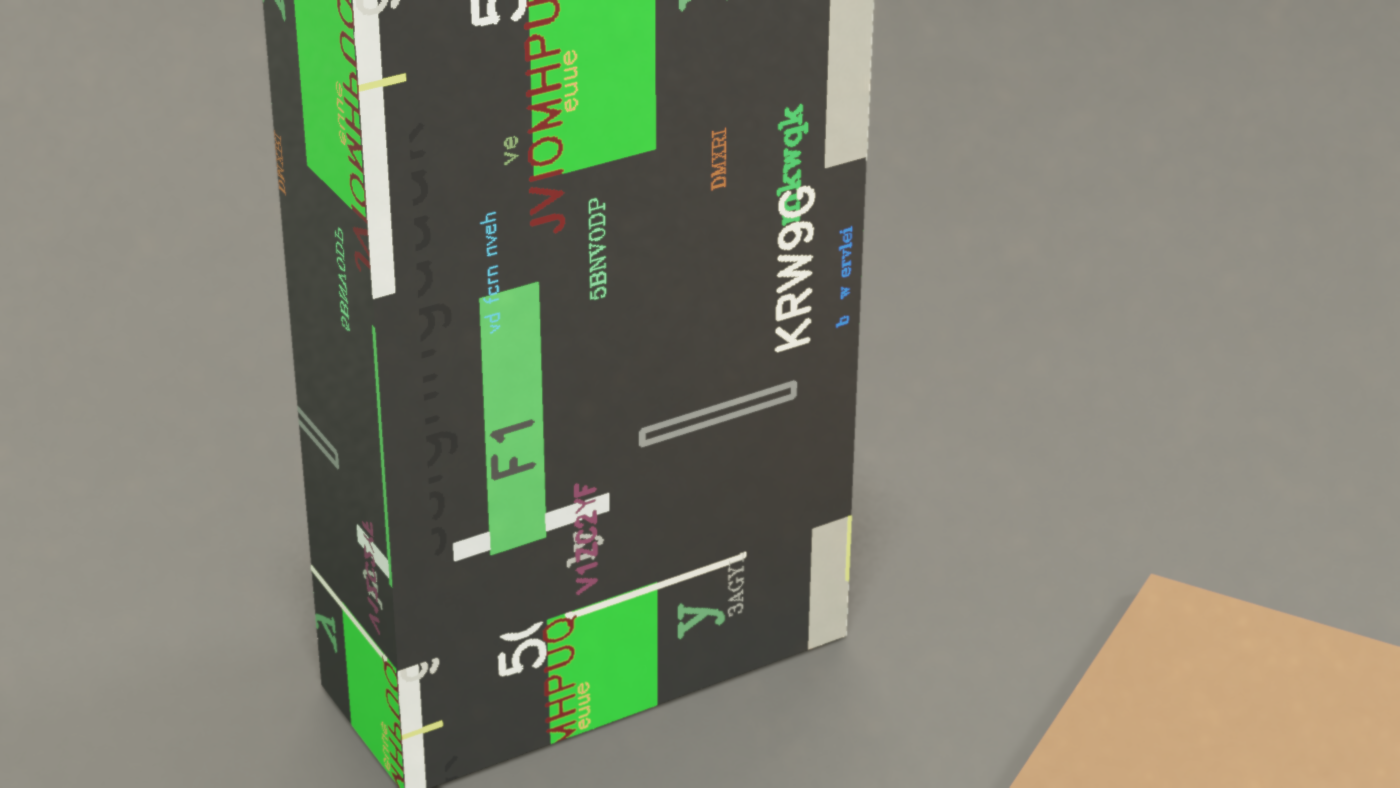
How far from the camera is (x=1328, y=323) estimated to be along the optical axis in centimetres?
63.3

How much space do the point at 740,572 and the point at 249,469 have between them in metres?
0.127

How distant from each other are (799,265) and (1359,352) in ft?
0.641

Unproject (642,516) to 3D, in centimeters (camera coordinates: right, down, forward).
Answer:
(-1.0, 2.2, 48.8)

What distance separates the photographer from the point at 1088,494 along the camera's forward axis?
0.574m

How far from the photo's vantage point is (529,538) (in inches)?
18.75

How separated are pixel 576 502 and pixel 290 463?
0.123 meters

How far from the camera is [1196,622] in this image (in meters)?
0.530

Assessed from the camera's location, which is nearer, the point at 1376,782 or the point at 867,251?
the point at 1376,782

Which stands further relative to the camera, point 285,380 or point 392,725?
point 285,380

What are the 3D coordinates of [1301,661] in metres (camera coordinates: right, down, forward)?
(0.114, 0.051, 0.520)

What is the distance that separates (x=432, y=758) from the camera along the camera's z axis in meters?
0.489

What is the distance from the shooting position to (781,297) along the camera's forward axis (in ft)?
1.576

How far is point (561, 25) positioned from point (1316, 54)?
380 mm

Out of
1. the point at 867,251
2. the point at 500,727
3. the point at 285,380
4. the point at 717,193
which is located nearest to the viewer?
the point at 717,193

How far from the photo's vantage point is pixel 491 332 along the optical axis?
1.479ft

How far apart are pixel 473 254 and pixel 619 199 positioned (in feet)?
0.089

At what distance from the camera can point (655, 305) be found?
466 millimetres

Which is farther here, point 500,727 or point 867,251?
point 867,251

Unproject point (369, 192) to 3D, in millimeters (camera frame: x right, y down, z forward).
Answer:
(-51, -31, 425)

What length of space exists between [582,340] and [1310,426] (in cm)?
20.4

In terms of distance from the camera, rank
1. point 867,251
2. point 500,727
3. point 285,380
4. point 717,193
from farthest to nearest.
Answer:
point 867,251 > point 285,380 > point 500,727 > point 717,193

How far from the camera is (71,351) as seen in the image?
62.0cm
